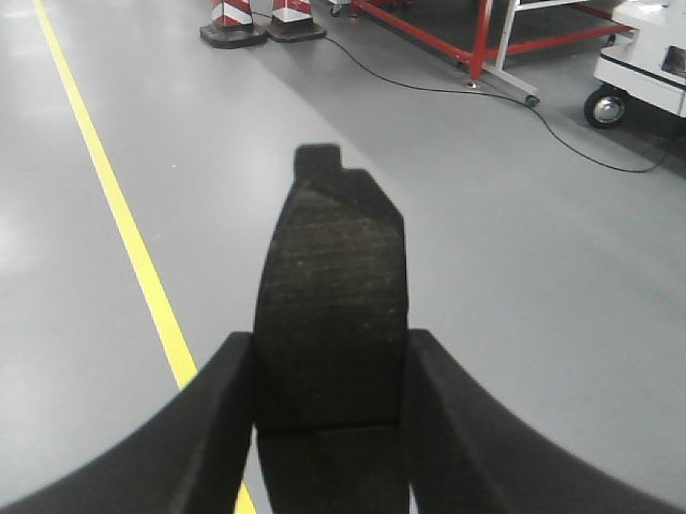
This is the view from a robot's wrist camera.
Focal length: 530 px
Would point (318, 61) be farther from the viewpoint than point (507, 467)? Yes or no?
yes
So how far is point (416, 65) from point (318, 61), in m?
0.57 m
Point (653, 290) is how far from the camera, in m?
1.63 m
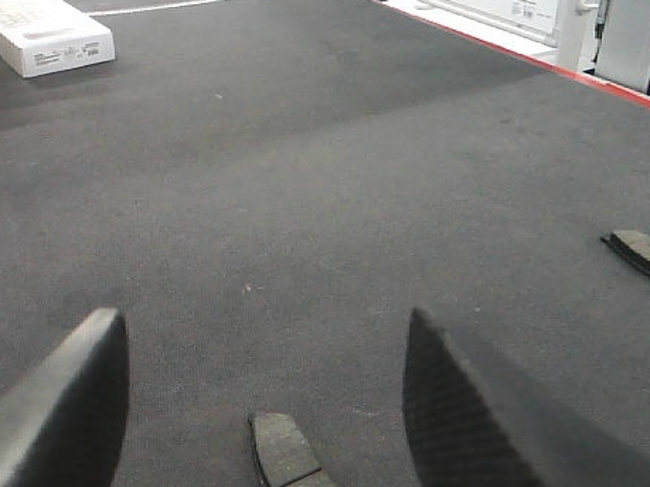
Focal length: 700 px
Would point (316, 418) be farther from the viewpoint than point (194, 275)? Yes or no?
no
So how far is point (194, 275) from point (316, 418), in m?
0.18 m
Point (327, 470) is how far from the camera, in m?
0.43 m
